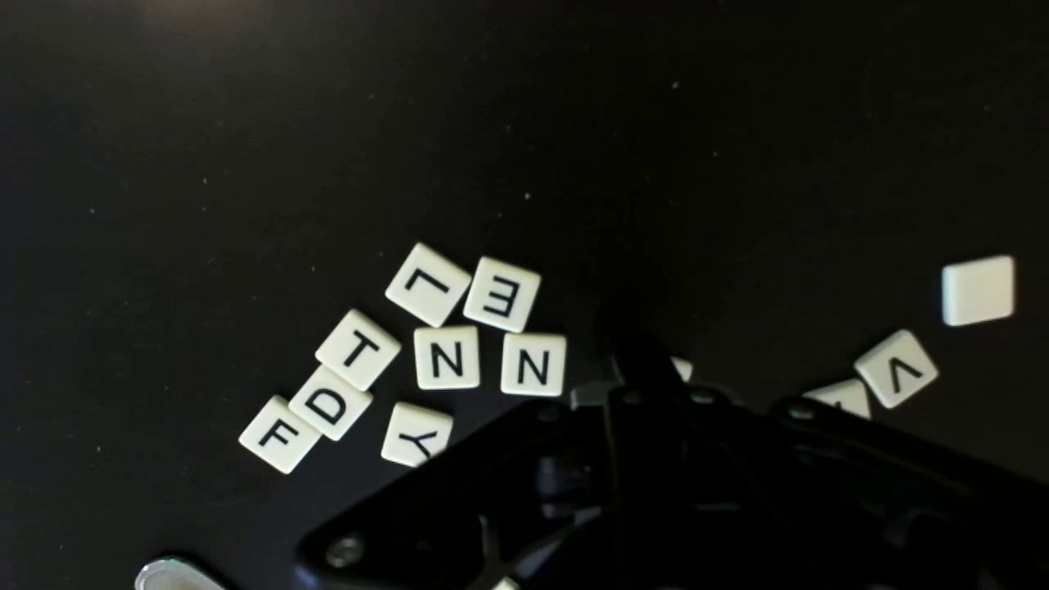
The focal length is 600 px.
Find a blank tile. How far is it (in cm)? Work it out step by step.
Position in the image: (979, 290)
Endpoints: (941, 296), (1015, 285)
Size in pixels = sqrt((1015 - 941)**2 + (296 - 285)**2) = 75 px
True size ~ 2.1 cm
Distance = focal length * true size / size in pixels = 600 * 2.1 / 75 = 16.8 cm
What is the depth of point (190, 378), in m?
0.181
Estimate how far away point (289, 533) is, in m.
0.195
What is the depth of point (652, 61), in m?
0.159
